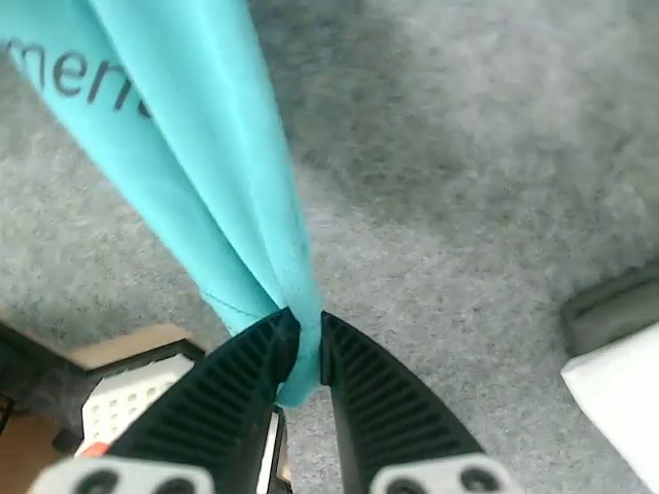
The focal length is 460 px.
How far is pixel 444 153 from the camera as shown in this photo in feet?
0.657

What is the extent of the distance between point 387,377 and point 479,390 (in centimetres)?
17.1

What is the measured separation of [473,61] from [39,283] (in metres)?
0.224

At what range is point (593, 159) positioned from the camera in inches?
7.90

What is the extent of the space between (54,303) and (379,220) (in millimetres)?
167

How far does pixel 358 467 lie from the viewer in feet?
0.267

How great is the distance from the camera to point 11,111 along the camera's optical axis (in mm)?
194

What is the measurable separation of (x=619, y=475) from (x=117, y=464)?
12.26 inches

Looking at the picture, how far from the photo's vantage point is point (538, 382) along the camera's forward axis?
0.826ft

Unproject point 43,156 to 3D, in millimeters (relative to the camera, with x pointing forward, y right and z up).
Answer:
(203, -129, 40)

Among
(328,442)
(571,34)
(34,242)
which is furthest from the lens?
(328,442)

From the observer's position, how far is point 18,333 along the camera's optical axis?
0.787 feet

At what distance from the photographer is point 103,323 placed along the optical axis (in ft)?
0.779

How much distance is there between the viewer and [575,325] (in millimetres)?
222

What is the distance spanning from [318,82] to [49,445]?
0.794ft

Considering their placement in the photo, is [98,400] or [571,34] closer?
[571,34]

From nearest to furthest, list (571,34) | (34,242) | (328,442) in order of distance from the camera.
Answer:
(571,34), (34,242), (328,442)

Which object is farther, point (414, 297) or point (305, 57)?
point (414, 297)

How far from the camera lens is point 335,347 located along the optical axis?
0.386 feet

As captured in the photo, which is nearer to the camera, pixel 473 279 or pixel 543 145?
pixel 543 145

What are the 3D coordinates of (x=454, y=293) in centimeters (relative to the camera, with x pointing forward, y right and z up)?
(22.9, 5.7, -2.3)

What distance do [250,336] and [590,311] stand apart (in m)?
0.174

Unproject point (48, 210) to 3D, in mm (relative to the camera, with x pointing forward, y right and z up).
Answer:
(213, -133, 17)
